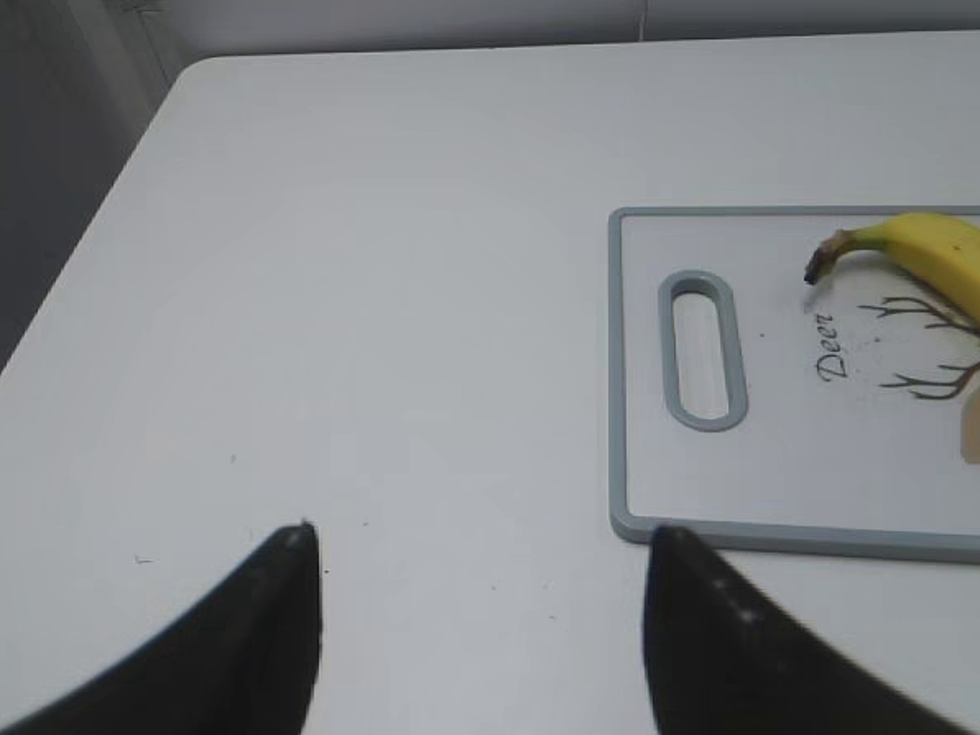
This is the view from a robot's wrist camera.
How far off are the gripper fingertips from the banana? Tell me briefly.
=> About 39.9 centimetres.
